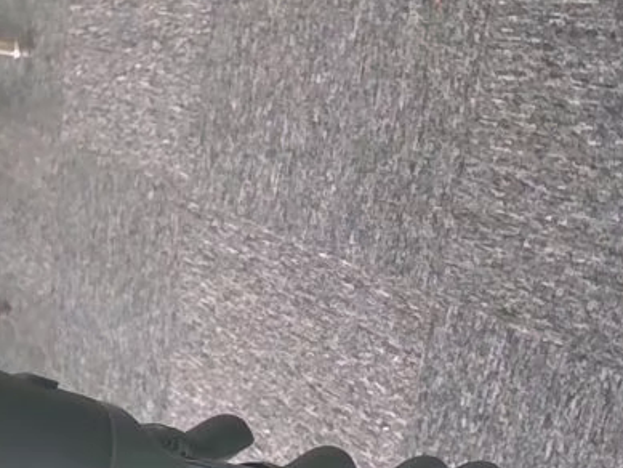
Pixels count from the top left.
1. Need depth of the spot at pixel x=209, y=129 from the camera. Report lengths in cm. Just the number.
105.5
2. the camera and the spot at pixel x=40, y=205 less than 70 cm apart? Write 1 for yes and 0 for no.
0
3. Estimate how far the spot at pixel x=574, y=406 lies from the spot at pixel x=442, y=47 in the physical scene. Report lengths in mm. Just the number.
376
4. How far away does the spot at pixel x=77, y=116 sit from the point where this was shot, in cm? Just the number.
138.0
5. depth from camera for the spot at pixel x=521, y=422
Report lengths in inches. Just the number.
26.2
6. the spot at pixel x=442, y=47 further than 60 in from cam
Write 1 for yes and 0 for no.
0
